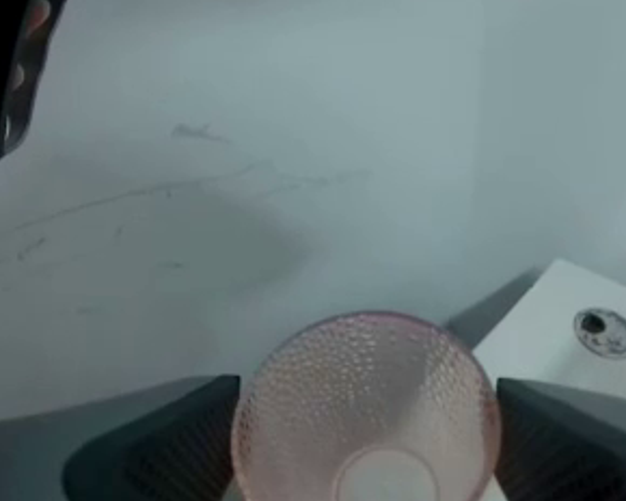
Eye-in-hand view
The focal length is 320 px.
Less than 0.6 m from the camera: is that where the surface at (x=456, y=175) is?
=> yes
Less than 0.3 m from the camera: is that where the surface at (x=301, y=312) is?
=> no
Less than 0.6 m from the camera: is that where the surface at (x=154, y=186) is?
=> yes
